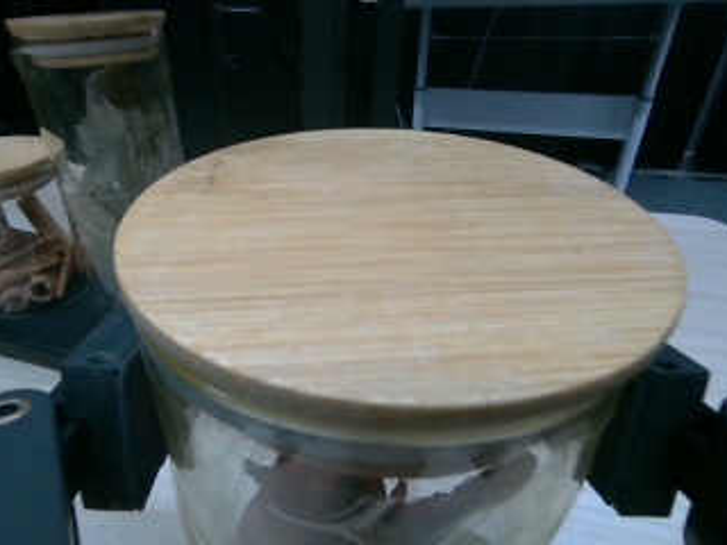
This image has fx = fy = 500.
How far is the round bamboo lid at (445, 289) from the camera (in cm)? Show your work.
Actual span ≈ 6.8 cm
Edge pixels: (117, 267), (681, 305)
Apparent span = √((681 - 117)² + (305 - 267)²) = 565 px
Depth = focal length × actual span / apparent span = 500 × 6.8 / 565 = 6.0 cm
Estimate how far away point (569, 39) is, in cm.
168.6
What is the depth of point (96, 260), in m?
0.262
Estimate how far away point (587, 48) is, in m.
1.691
